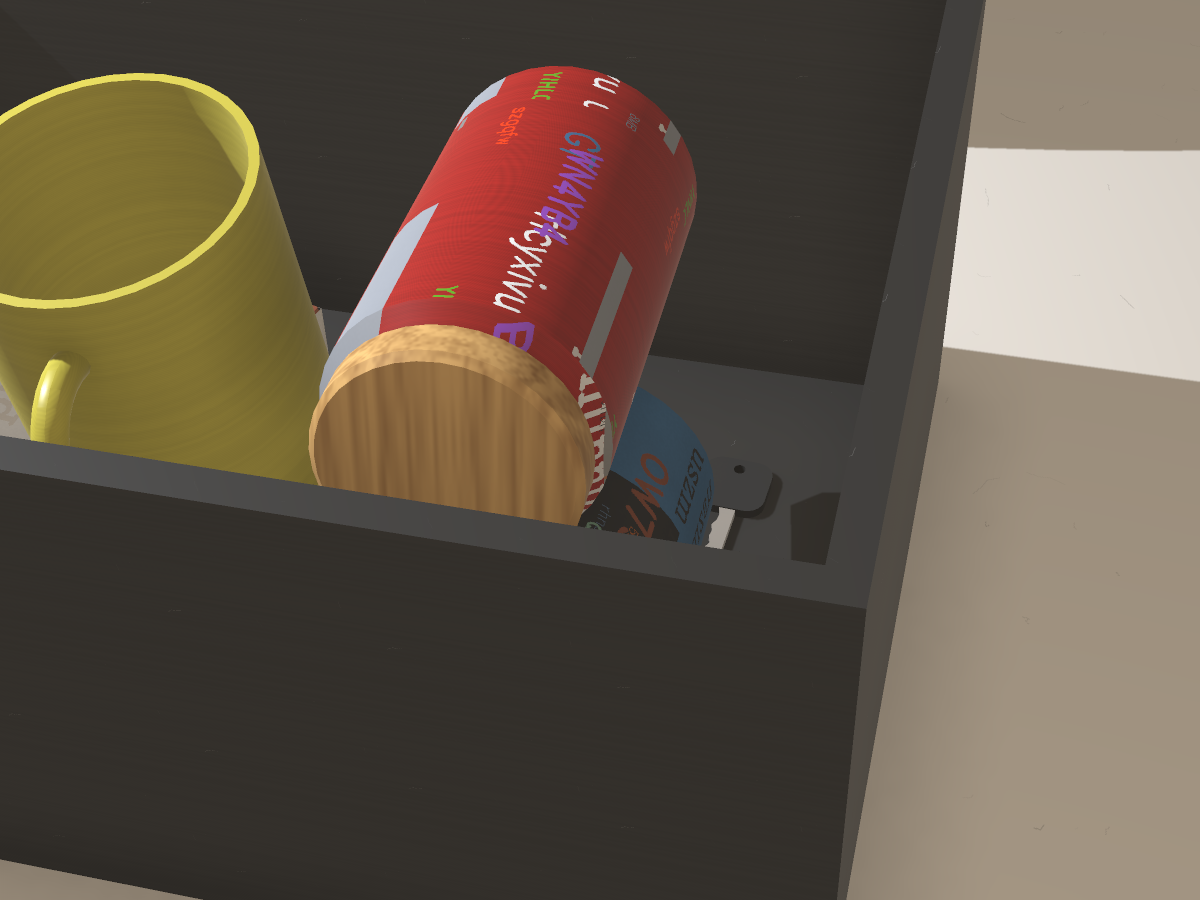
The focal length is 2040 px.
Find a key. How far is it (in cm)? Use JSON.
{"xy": [736, 494], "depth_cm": 68.4}
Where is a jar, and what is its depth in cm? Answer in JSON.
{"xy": [513, 304], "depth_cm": 49.7}
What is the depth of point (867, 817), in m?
0.598
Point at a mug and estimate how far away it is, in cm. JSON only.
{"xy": [178, 331], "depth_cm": 53.6}
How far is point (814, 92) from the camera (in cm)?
64.4
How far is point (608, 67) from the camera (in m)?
0.656
